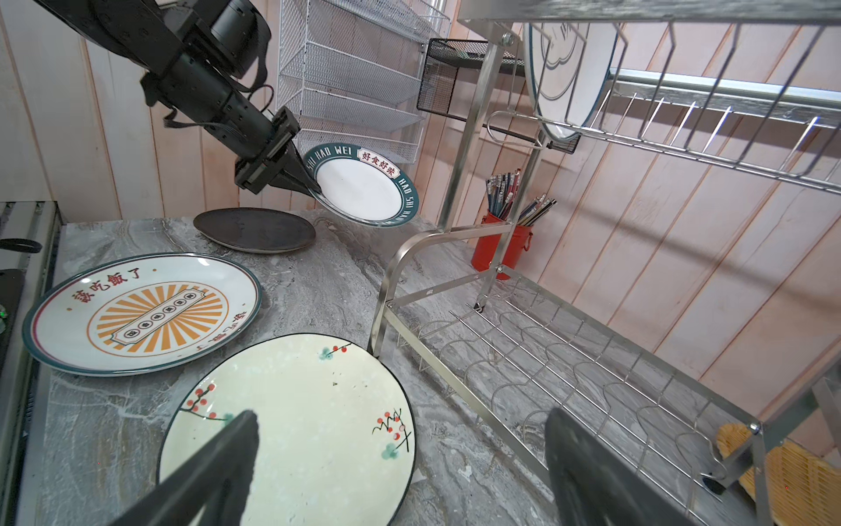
Which side should the gripper move toward to decrease its distance from the teal-rimmed white plate located at x=144, y=313?

left

To get to the cream floral plate located at x=334, y=464, what vertical direction in the photo does the teal-rimmed white plate located at x=144, y=313 need to move in?

down

Which sideways direction is away from the cream floral plate located at x=334, y=464 for the gripper, left or right?

right

